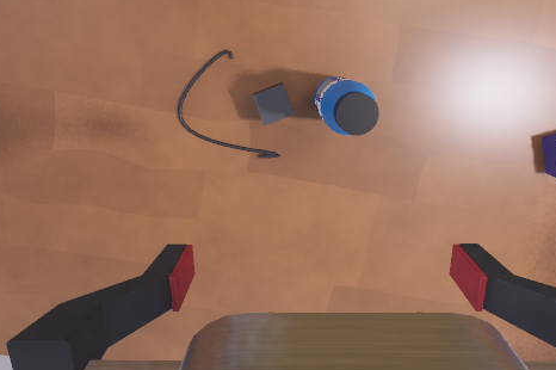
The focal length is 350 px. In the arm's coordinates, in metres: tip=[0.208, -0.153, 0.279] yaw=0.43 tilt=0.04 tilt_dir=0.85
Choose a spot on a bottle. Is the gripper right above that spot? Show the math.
Bottle: at (348, 106)
Where the gripper would land: (295, 139)
Gap right in the image ~ 0.032 m
Gap up in the image ~ 0.046 m
Image right, in the arm's axes = (cos(yaw), sin(yaw)) = (cos(0.43), sin(0.43)) = (0.909, 0.417)
Image up, in the arm's axes = (-sin(yaw), cos(yaw)) = (-0.417, 0.909)
Move = gap right * image right + gap up * image up = 0.032 * (0.909, 0.417) + 0.046 * (-0.417, 0.909) = (0.010, 0.055) m
Goal = tip + move = (0.208, -0.153) + (0.010, 0.055) = (0.218, -0.098) m
Distance to move = sqrt(0.010**2 + 0.055**2) = 0.056 m
Lined up (within 0.02 m)? 0.056 >= 0.02, so no
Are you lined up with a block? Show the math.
Block: at (273, 104)
Where the gripper would land: (295, 139)
Gap right in the image ~ -0.021 m
Gap up in the image ~ 0.038 m
Image right, in the arm's axes = (cos(yaw), sin(yaw)) = (cos(0.43), sin(0.43)) = (0.909, 0.417)
Image up, in the arm's axes = (-sin(yaw), cos(yaw)) = (-0.417, 0.909)
Move = gap right * image right + gap up * image up = -0.021 * (0.909, 0.417) + 0.038 * (-0.417, 0.909) = (-0.035, 0.026) m
Goal = tip + move = (0.208, -0.153) + (-0.035, 0.026) = (0.173, -0.127) m
Distance to move = sqrt((-0.035)**2 + 0.026**2) = 0.044 m
Lined up (within 0.02 m)? 0.044 >= 0.02, so no
